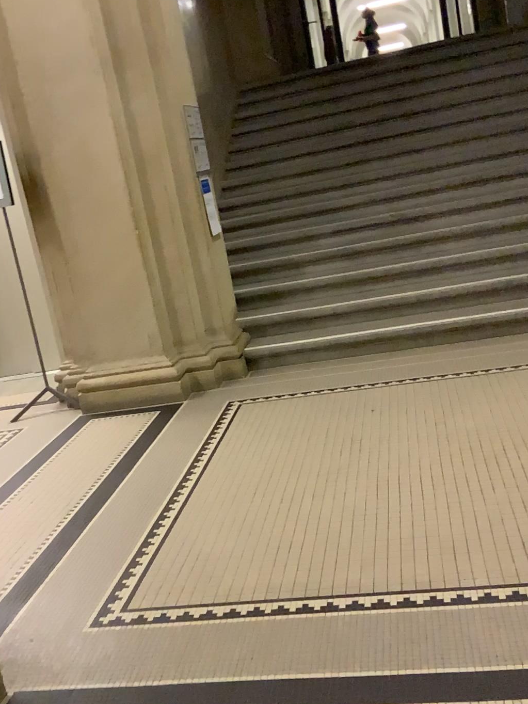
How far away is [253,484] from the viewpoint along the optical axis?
12.2 ft

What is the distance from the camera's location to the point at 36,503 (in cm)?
393

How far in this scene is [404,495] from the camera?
3.30 m

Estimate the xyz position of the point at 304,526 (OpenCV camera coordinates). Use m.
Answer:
(0.15, 0.68, 3.19)

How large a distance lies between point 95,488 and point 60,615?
1.23 metres

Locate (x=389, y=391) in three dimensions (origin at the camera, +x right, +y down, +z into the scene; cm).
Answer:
(71, 22, 470)

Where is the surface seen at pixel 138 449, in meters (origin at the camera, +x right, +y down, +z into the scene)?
(-0.69, 0.53, 4.48)

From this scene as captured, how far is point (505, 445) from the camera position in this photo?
362cm

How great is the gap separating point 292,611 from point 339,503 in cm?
80

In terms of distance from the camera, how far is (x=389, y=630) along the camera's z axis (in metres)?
2.41

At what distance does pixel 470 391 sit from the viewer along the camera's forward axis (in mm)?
4454

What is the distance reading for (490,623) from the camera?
7.74 ft

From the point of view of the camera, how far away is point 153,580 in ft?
9.70

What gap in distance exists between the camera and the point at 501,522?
9.64 feet
